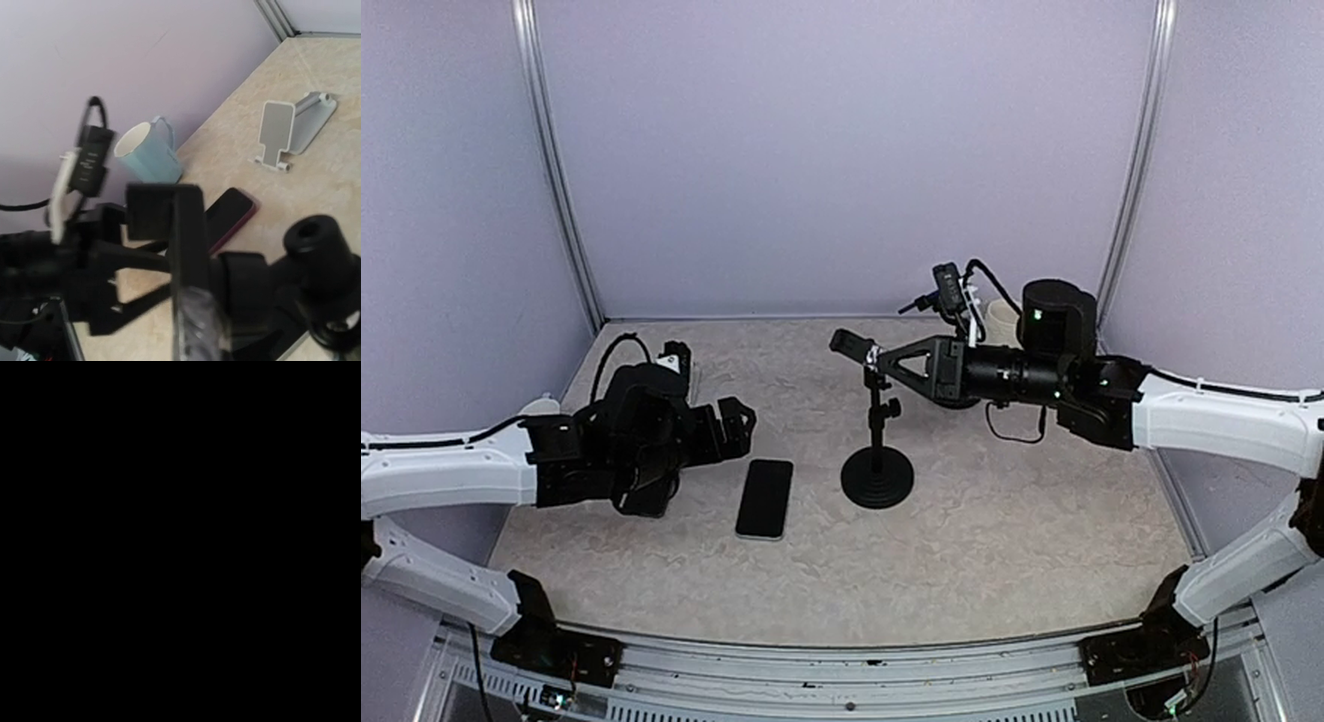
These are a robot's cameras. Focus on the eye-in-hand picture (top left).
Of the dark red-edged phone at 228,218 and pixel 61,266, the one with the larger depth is the dark red-edged phone at 228,218.
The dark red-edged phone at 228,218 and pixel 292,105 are 7 inches apart.
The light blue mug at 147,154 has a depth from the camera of 25 inches.
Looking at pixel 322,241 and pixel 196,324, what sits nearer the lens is pixel 196,324.
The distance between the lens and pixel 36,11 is 25 inches.
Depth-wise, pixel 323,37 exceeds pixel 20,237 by 16 inches.
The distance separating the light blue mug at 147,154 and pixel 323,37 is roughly 17 inches.
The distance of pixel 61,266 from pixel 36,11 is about 21 inches.
